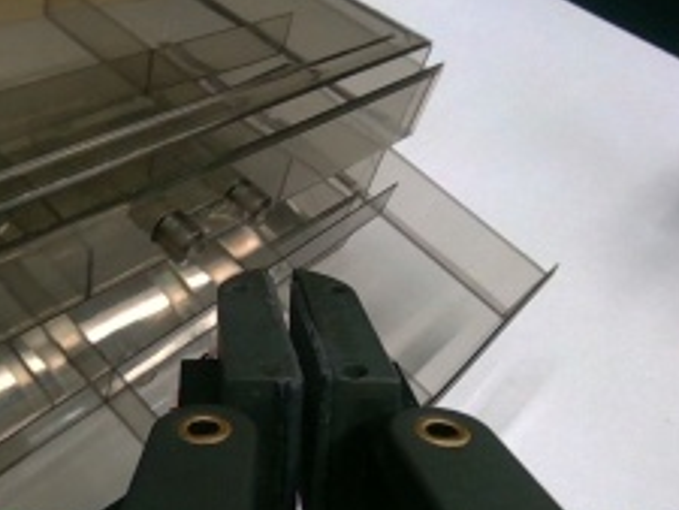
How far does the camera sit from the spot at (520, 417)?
It's roughly 28.0 centimeters from the lens.
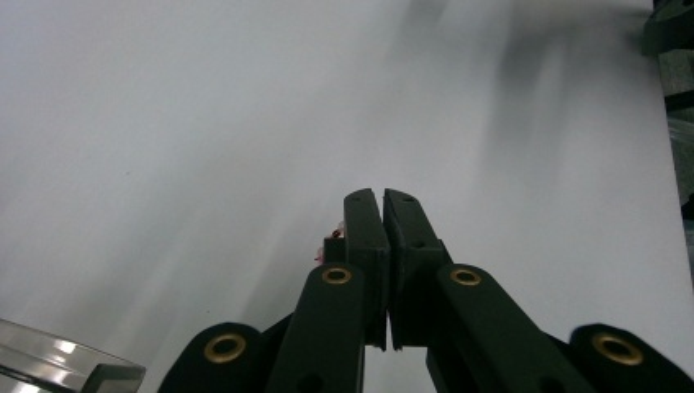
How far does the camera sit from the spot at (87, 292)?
It's roughly 13.7 centimeters from the lens.
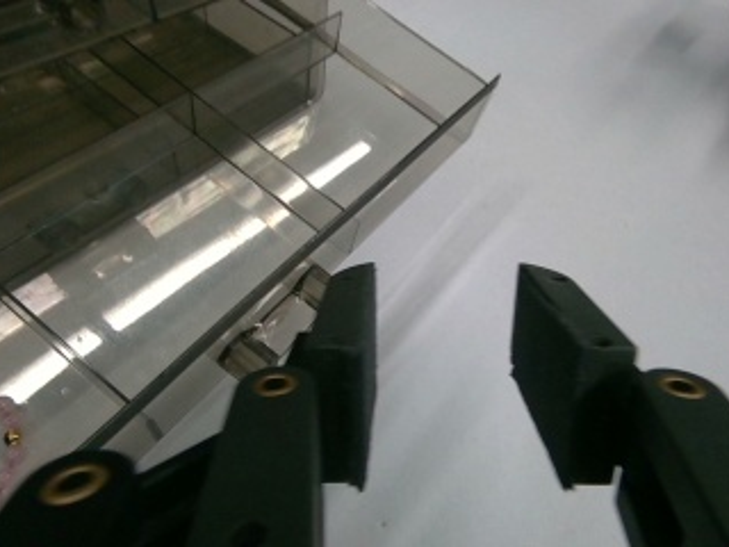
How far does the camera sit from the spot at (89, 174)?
It's roughly 16.3 centimeters from the lens.
